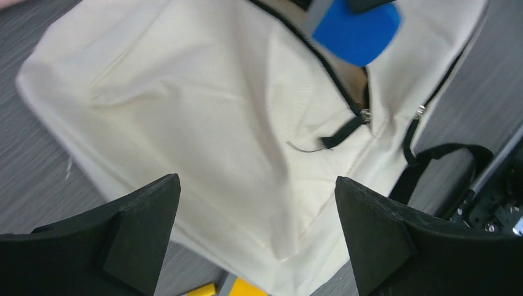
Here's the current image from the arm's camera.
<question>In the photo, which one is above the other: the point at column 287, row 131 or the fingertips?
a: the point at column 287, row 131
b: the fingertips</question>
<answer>a</answer>
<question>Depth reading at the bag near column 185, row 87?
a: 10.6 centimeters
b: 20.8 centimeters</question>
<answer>b</answer>
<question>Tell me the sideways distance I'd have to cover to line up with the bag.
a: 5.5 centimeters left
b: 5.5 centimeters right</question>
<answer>a</answer>
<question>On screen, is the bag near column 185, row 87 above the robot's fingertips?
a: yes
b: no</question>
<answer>a</answer>
